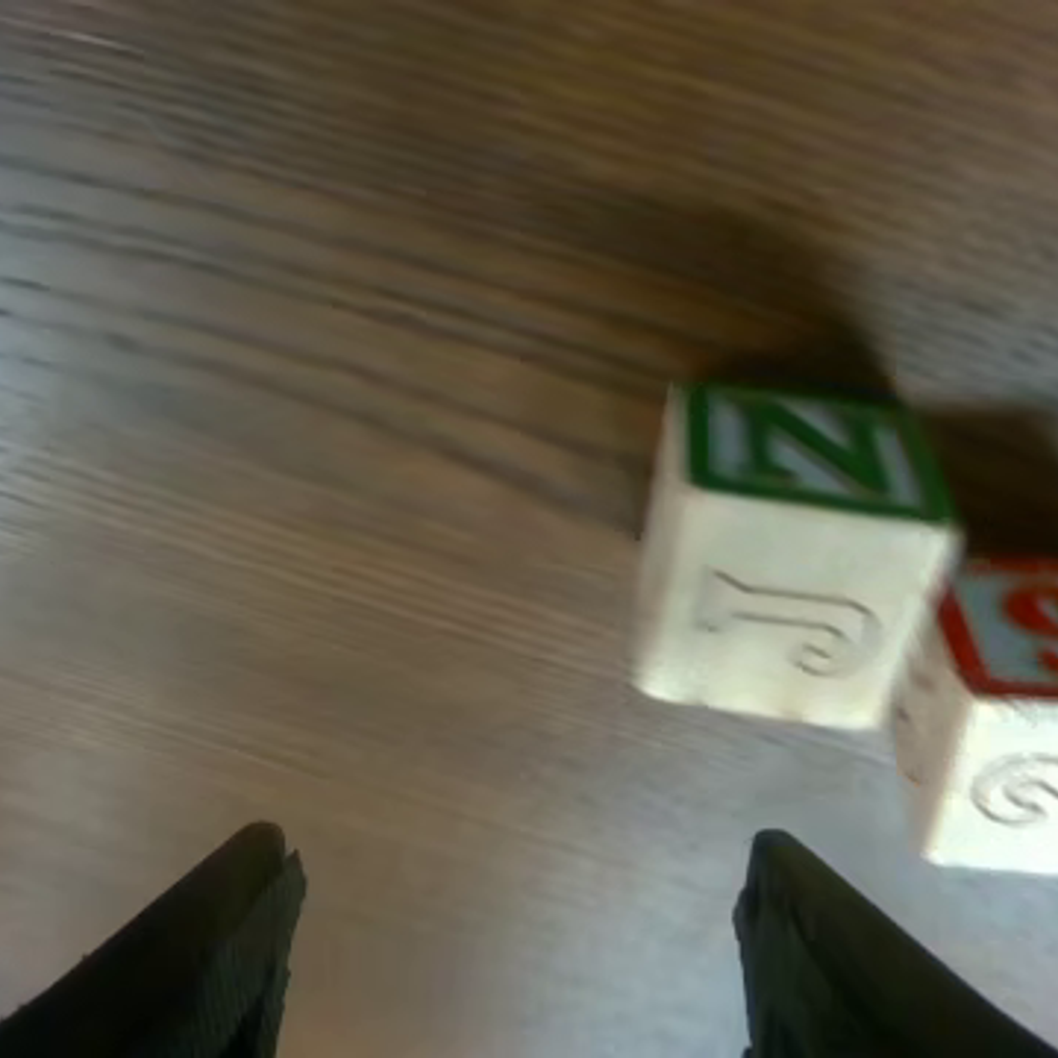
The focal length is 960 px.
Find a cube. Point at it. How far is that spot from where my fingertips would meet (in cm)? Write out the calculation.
Where the fingertips would meet: at (509, 876), depth ≈ 9.5 cm
Cube: at (797, 527), depth ≈ 10.2 cm
Ahead = object depth − fingertip depth = 10.2 − 9.5 = 0.7 cm
Right of the fingertips ≈ 3.1 cm
Down from the fingertips ≈ -3.5 cm
Total distance = √(ahead² + right² + down²) = √(0.7² + 3.1² + (-3.5)²) = 4.7 cm
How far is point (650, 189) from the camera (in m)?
0.11
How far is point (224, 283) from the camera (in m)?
0.13
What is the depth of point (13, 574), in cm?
16.2
